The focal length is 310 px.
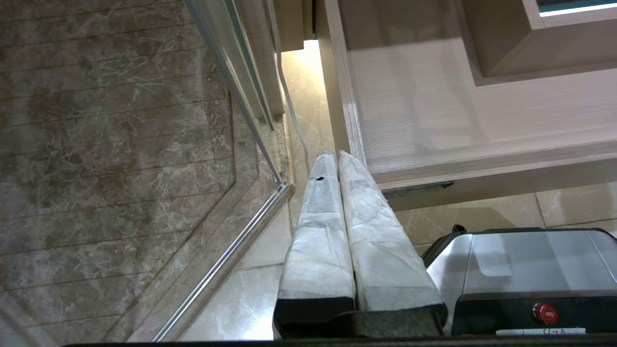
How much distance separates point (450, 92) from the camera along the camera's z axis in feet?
1.70

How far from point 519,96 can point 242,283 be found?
634 millimetres

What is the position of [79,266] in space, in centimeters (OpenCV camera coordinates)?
(-48.5, 18.9, 67.0)

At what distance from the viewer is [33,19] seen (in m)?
0.83

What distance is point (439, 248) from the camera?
0.48 meters

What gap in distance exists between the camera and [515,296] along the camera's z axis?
45.8 centimetres

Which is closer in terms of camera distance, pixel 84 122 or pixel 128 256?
pixel 128 256

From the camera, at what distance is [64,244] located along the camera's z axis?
0.68 metres

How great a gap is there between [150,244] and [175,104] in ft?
1.11

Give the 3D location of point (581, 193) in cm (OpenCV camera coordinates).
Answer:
(63.6, 3.5, 72.1)

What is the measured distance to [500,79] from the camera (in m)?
0.52

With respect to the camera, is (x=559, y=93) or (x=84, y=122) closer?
(x=559, y=93)

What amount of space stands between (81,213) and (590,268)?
3.120 feet

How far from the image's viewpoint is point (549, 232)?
47.7 centimetres

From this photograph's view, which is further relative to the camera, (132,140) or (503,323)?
(132,140)

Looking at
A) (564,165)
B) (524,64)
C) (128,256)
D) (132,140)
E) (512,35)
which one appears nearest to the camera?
(564,165)

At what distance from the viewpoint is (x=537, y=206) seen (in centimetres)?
71.9

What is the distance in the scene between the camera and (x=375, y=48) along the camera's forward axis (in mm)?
536

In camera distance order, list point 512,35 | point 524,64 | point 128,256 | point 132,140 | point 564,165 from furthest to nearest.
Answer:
point 132,140 → point 128,256 → point 524,64 → point 512,35 → point 564,165

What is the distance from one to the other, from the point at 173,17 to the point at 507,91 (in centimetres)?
79.8

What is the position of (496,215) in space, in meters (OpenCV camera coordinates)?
(0.436, 0.084, 0.716)

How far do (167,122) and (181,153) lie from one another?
89 millimetres

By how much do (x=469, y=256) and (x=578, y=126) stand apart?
0.937 ft
